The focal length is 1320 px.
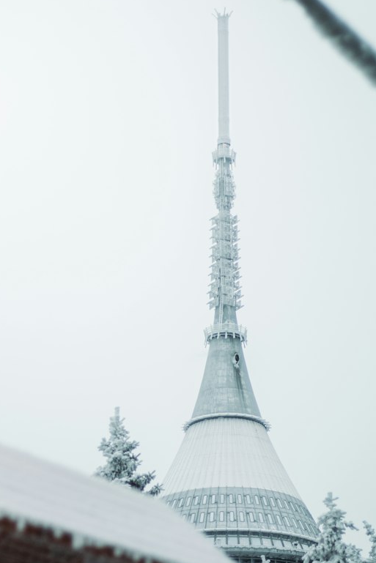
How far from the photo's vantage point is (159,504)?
6506 mm

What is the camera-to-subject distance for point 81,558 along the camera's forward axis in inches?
224

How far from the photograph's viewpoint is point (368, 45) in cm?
528

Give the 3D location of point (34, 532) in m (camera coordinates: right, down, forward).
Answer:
(-0.63, 1.03, 5.38)

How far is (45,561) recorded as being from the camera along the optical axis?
5721 millimetres

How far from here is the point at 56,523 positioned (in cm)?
540

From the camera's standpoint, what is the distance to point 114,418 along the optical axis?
29.2 metres

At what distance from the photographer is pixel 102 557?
18.4 ft

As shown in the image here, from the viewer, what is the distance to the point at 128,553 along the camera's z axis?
560 cm

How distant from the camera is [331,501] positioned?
24.8 m
